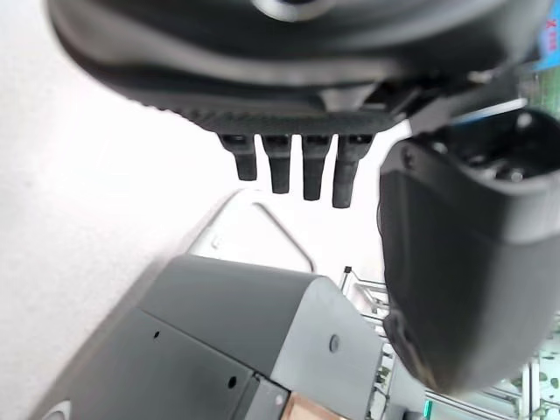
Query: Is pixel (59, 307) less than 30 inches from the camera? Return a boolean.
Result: true
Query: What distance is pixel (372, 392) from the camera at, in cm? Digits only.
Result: 44.6
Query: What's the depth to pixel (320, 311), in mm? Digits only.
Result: 336
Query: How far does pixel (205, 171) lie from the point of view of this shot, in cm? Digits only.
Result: 64.9
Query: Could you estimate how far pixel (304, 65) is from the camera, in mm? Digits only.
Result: 47
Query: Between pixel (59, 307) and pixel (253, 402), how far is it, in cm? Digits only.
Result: 39.0
